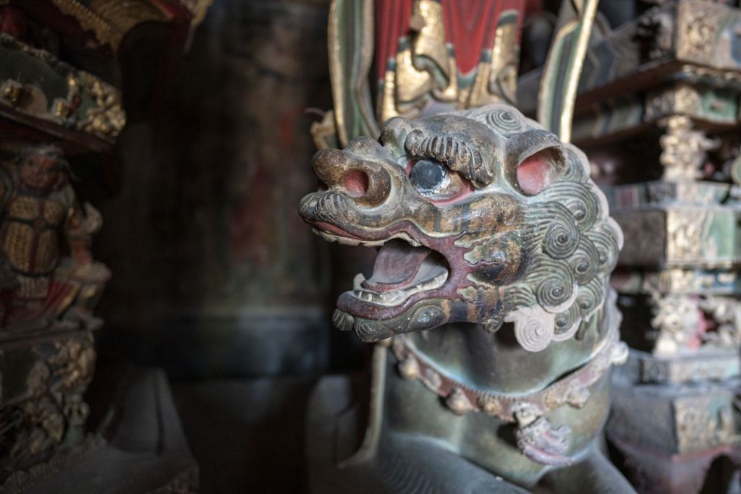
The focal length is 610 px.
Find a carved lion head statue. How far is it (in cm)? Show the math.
Pixel: (467, 226)
Edges: (302, 199), (618, 251)
Span in pixels = √((618 - 302)² + (251 - 199)²) = 320 px
Physical span ≈ 34.0 cm
Distance = focal length · physical span / span in pixels = 610 · 34.0 / 320 = 64.8 cm
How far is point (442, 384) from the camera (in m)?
0.793
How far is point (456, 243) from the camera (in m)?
0.628
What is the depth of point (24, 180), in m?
0.879
